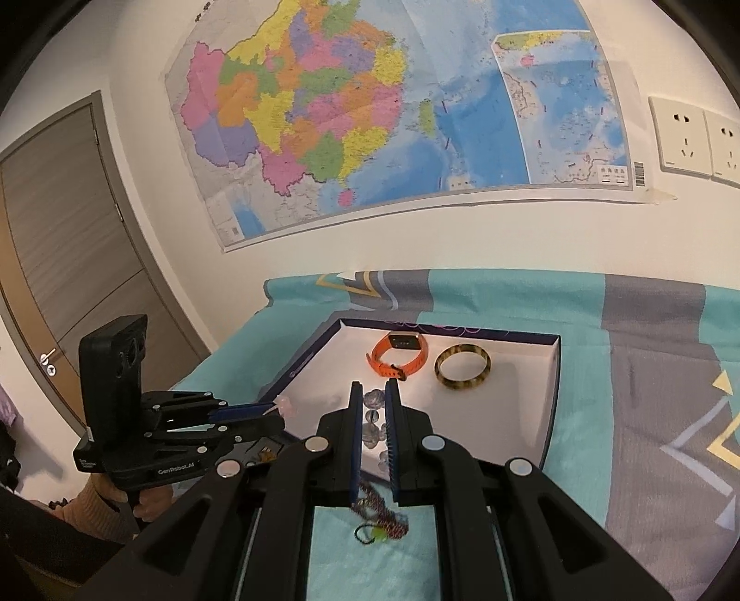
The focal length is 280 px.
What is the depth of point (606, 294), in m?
0.26
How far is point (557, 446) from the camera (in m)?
0.18
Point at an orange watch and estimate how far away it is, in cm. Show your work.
Position in the image: (410, 341)
Edge pixels: (379, 375), (420, 334)
Apparent span = √((420 - 379)² + (375 - 334)²) = 58 px
Physical span ≈ 6.9 cm
Distance from the camera = focal length · physical span / apparent span = 280 · 6.9 / 58 = 33.3 cm
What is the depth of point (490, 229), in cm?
33.5
